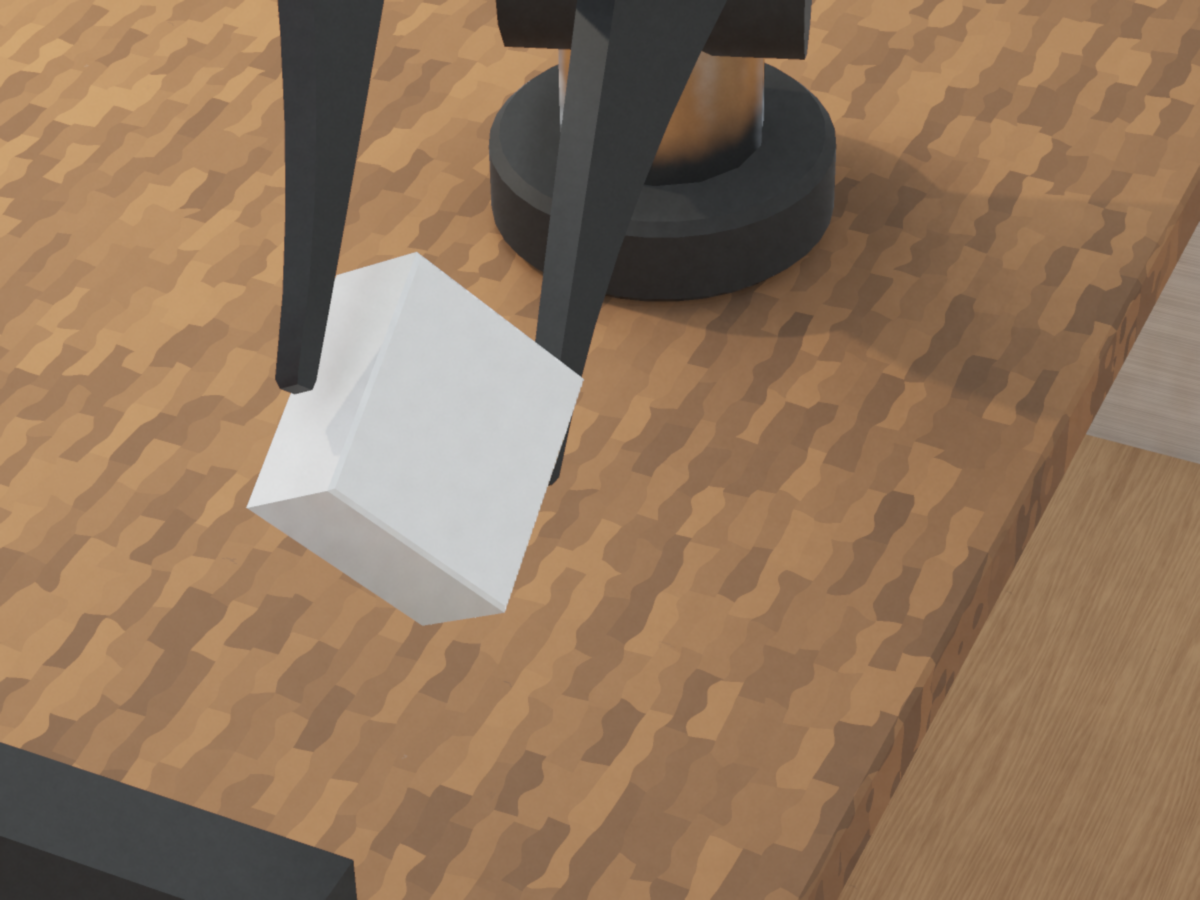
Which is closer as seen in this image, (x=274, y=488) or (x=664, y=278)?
(x=274, y=488)

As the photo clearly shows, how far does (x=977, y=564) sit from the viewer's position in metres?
1.006

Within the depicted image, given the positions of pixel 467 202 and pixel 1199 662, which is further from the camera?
pixel 1199 662

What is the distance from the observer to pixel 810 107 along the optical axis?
115.5cm

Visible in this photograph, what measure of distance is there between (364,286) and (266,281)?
1.806 feet

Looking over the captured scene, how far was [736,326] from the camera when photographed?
110.8 centimetres

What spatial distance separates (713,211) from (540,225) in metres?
0.063

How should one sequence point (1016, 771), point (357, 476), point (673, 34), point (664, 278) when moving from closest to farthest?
point (357, 476), point (673, 34), point (664, 278), point (1016, 771)

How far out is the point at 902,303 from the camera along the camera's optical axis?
1.118 meters

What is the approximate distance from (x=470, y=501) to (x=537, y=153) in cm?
56.5

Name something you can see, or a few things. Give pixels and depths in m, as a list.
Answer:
- block (419, 443): 0.575 m

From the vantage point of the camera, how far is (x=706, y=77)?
1.091 meters

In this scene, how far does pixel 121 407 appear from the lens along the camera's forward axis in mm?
1077

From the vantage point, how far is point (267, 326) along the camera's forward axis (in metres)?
1.112

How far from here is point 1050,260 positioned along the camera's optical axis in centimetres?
113.7

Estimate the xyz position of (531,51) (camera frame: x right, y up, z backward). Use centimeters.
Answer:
(-2.8, 16.1, -125.5)

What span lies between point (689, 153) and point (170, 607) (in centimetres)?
25.7

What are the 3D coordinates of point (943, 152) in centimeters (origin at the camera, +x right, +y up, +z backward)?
(13.2, 11.4, -119.3)
